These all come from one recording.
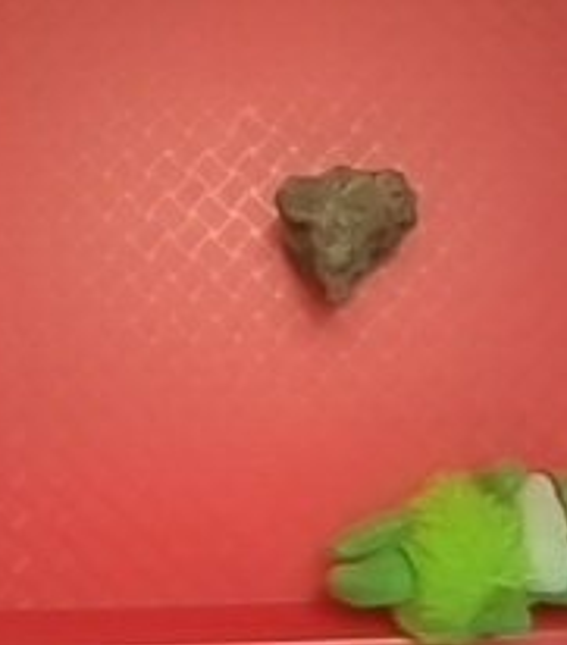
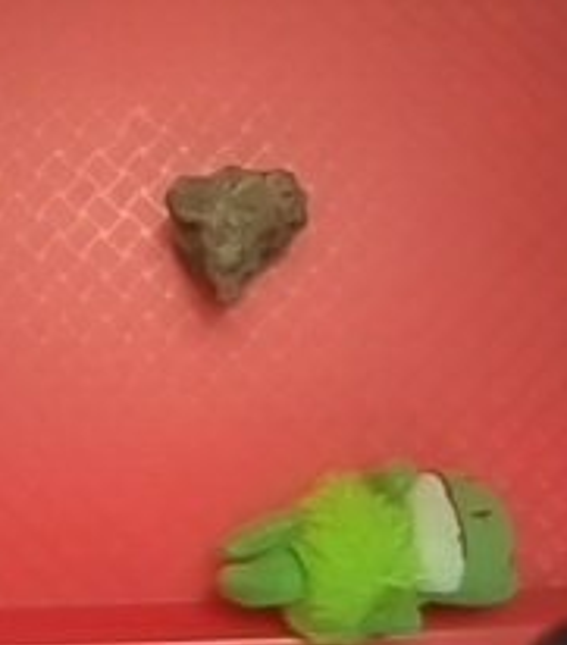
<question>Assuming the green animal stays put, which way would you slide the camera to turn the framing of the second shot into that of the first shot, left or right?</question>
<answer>Left</answer>
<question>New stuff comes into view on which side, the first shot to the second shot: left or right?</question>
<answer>Right</answer>
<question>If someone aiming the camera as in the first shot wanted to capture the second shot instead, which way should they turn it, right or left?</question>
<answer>Right</answer>
